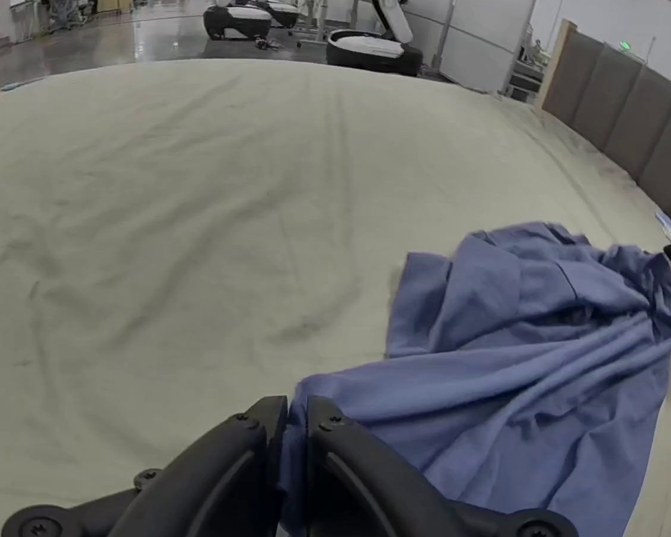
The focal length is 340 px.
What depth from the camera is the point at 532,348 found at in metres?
0.185

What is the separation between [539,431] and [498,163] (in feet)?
1.545

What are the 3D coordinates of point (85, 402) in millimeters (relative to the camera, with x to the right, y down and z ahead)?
(-144, 82, 150)

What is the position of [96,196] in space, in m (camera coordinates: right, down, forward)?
(-0.234, -0.071, 0.271)

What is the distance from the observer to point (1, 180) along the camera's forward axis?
10.20 inches

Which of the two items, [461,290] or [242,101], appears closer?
[461,290]

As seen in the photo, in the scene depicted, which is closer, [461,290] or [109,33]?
[461,290]

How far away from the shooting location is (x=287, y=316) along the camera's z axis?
0.227 m

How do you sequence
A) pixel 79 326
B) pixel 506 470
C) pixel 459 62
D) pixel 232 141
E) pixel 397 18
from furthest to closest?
pixel 459 62
pixel 397 18
pixel 232 141
pixel 79 326
pixel 506 470

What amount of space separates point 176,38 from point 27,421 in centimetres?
426.2

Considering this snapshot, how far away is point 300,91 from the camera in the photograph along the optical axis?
57.3cm

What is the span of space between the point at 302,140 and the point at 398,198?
15.6cm

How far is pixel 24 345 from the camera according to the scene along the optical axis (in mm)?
158

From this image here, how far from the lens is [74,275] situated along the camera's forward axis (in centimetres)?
20.6

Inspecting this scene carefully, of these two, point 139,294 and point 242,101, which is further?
point 242,101

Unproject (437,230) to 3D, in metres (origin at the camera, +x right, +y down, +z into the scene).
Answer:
(0.105, -0.038, 0.336)

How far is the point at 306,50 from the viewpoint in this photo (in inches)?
116.73

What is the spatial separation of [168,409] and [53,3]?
283.44 inches

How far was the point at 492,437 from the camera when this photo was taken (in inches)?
5.89

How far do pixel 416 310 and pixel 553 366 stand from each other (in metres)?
0.104

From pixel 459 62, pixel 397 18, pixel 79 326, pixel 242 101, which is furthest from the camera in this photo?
pixel 459 62

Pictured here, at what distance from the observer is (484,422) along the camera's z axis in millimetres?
159

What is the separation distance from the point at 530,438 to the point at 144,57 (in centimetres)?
350.1
